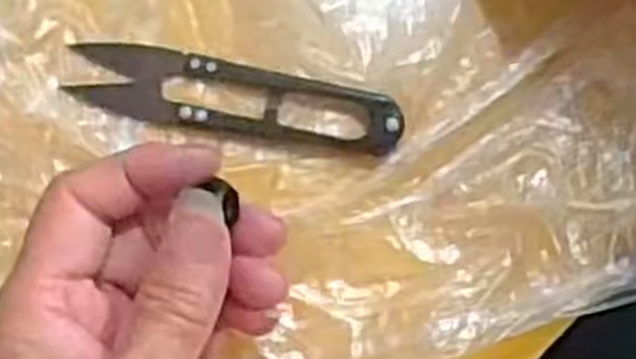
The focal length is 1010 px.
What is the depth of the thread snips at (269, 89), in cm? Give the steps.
Edge pixels: (71, 51), (405, 120)
Real size ≈ 10.4 cm
Apparent size = √((405 - 71)² + (120 - 51)²) = 341 px
Depth = focal length × real size / apparent size = 1010 × 10.4 / 341 = 30.8 cm
